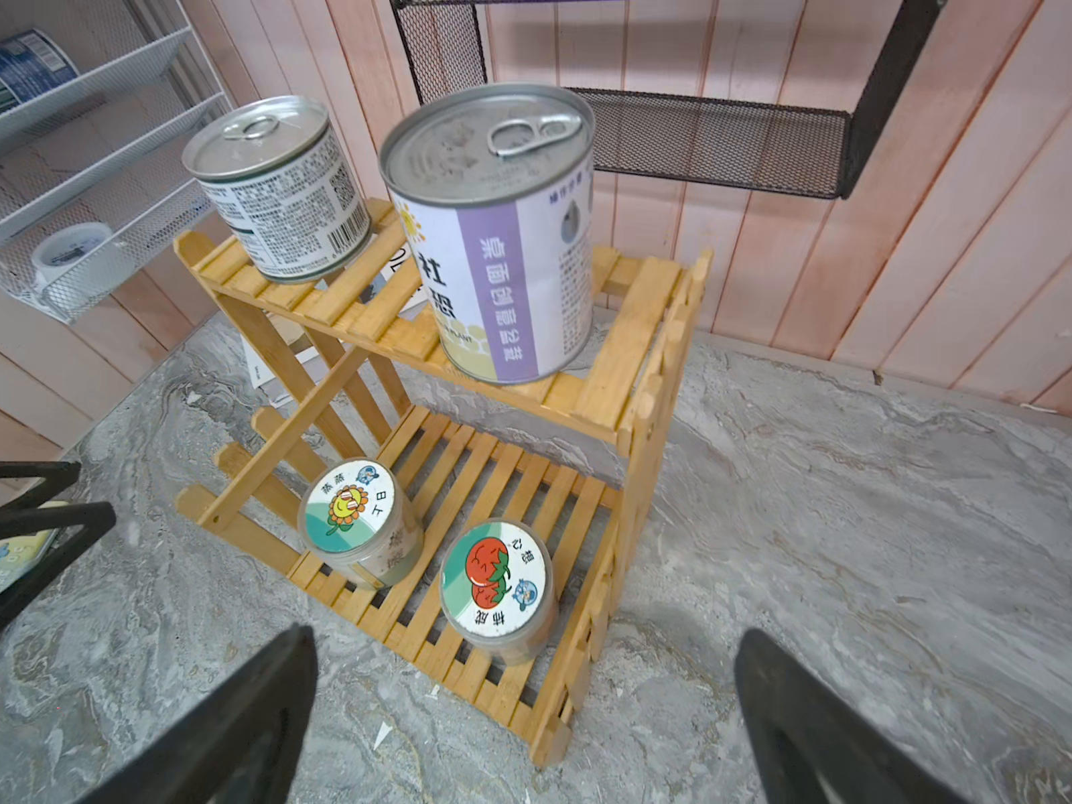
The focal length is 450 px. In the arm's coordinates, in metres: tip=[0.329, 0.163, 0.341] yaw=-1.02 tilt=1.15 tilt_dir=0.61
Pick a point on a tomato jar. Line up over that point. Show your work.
Tomato jar: at (498, 595)
Going straight down, the gripper lands at: (578, 752)
Error right in the picture ≈ -0.048 m
Error up in the picture ≈ 0.078 m
Picture right, in the arm's axes = (cos(yaw), sin(yaw)) = (cos(-1.02), sin(-1.02)) = (0.523, -0.852)
Picture up, in the arm's axes = (-sin(yaw), cos(yaw)) = (0.852, 0.523)
Move = error right × picture right + error up × picture up = -0.048 × (0.523, -0.852) + 0.078 × (0.852, 0.523) = (0.041, 0.082) m
Target = tip + move = (0.329, 0.163) + (0.041, 0.082) = (0.370, 0.245) m
Distance to move = √(0.041² + 0.082²) = 0.092 m
Lined up before the move (within 0.02 m)? 0.092 ≥ 0.02, so no
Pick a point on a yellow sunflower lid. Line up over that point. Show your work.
Yellow sunflower lid: at (351, 495)
Going straight down, the gripper lands at: (578, 752)
Error right in the picture ≈ -0.176 m
Error up in the picture ≈ 0.156 m
Picture right, in the arm's axes = (cos(yaw), sin(yaw)) = (cos(-1.02), sin(-1.02)) = (0.523, -0.852)
Picture up, in the arm's axes = (-sin(yaw), cos(yaw)) = (0.852, 0.523)
Move = error right × picture right + error up × picture up = -0.176 × (0.523, -0.852) + 0.156 × (0.852, 0.523) = (0.041, 0.232) m
Target = tip + move = (0.329, 0.163) + (0.041, 0.232) = (0.370, 0.395) m
Distance to move = √(0.041² + 0.232²) = 0.236 m
Lined up before the move (within 0.02 m)? 0.236 ≥ 0.02, so no
